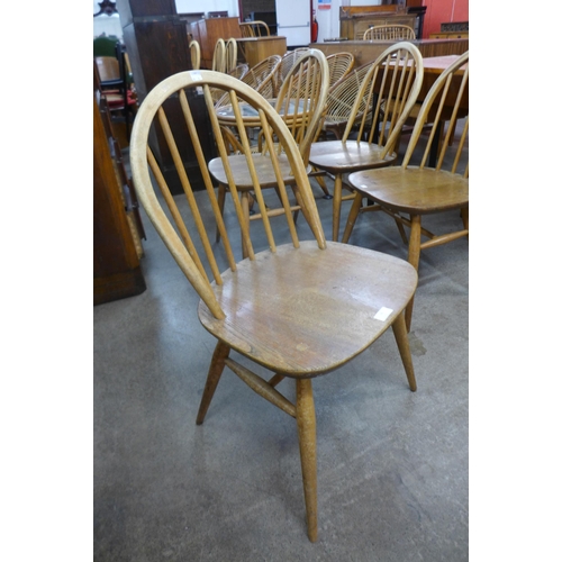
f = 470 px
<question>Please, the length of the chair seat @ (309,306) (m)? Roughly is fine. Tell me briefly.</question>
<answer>About 0.43m, I think.</answer>
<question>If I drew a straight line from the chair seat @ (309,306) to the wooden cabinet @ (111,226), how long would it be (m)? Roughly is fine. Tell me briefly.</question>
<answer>roughly 0.93m</answer>
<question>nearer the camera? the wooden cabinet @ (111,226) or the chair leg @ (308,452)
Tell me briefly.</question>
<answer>The chair leg, by the look of it.</answer>
